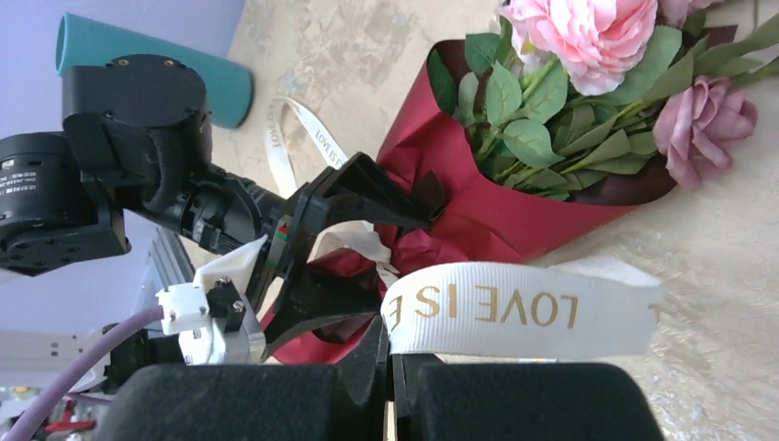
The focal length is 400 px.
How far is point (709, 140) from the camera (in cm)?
20.3
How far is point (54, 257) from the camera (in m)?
0.245
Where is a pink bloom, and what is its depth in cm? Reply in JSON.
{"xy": [706, 119], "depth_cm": 19.8}
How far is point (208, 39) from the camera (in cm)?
65.5
